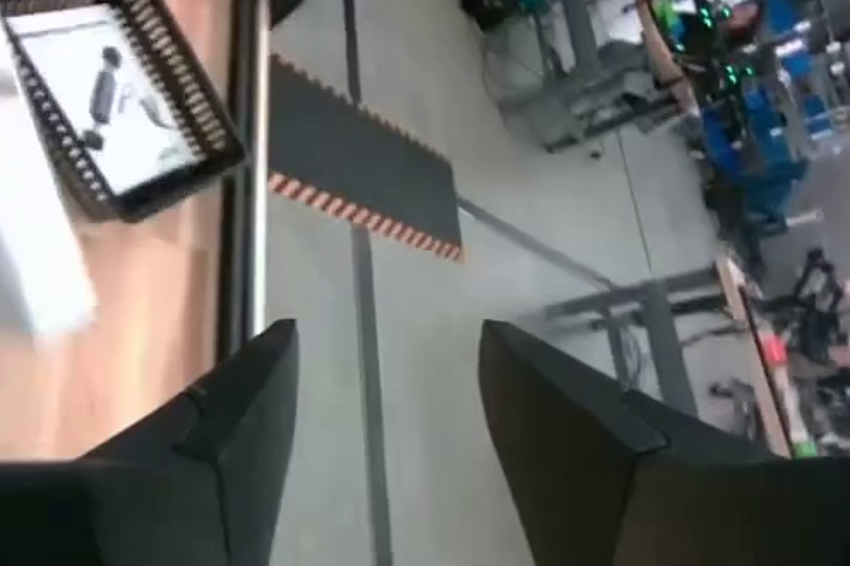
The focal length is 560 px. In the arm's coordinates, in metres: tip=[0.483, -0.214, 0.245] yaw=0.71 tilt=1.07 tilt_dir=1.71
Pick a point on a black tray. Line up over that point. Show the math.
Black tray: pixel (117, 79)
Going straight down, the gripper lands at: (2, 459)
Error right in the picture ≈ -0.001 m
Error up in the picture ≈ 0.223 m
Picture right, in the arm's axes = (cos(yaw), sin(yaw)) = (cos(0.71), sin(0.71)) = (0.758, 0.652)
Picture up, in the arm's axes = (-sin(yaw), cos(yaw)) = (-0.652, 0.758)
Move = error right × picture right + error up × picture up = -0.001 × (0.758, 0.652) + 0.223 × (-0.652, 0.758) = (-0.146, 0.168) m
Goal = tip + move = (0.483, -0.214) + (-0.146, 0.168) = (0.337, -0.046) m
Distance to move = √((-0.146)² + 0.168²) = 0.223 m
Lined up to begin with (within 0.02 m)? 0.223 ≥ 0.02, so no
